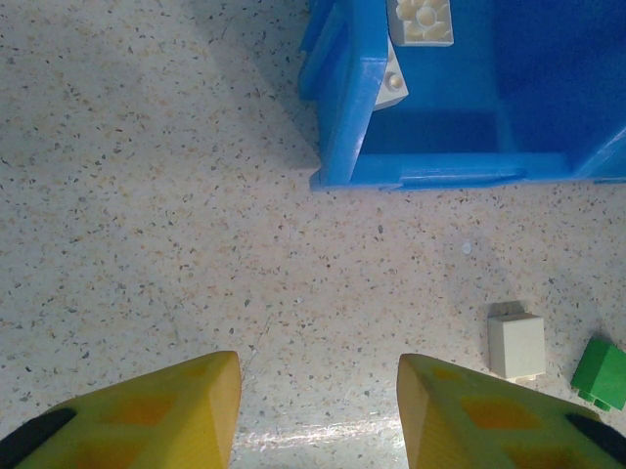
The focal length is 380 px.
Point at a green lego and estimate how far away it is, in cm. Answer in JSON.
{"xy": [599, 380], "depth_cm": 26.2}
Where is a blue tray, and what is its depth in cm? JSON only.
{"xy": [520, 103], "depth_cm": 24.7}
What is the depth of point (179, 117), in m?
0.219
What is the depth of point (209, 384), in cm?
7.2
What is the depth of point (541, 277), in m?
0.271
